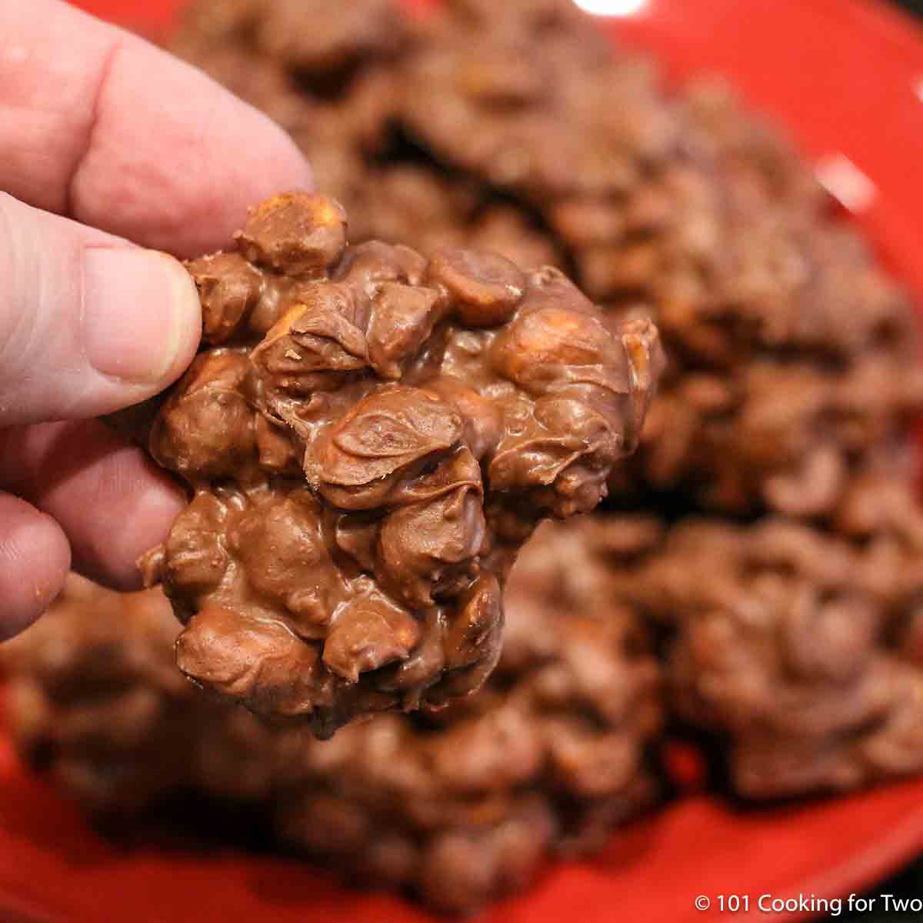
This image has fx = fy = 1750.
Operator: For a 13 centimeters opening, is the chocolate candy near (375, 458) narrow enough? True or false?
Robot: true
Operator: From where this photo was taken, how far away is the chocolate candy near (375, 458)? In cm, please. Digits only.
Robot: 17.2
